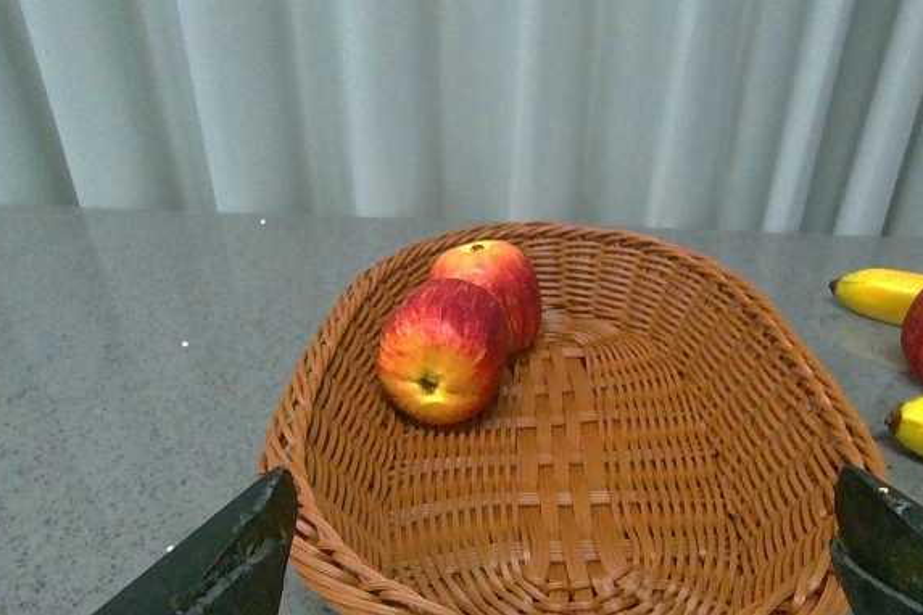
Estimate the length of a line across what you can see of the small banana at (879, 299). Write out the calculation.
True size ≈ 4.0 cm
Edges: (876, 319), (885, 267)
Size in the image = √((885 - 876)² + (319 - 267)²) = 53 px
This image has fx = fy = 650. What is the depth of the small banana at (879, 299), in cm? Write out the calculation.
Depth = focal length · true size / size in the image = 650 · 4.0 / 53 = 49.1 cm
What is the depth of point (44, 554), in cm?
27.8
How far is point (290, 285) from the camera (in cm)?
52.2
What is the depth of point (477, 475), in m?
0.314
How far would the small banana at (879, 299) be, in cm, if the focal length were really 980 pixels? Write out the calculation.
Depth = focal length · true size / size in the image = 980 · 4.0 / 53 = 74.0 cm
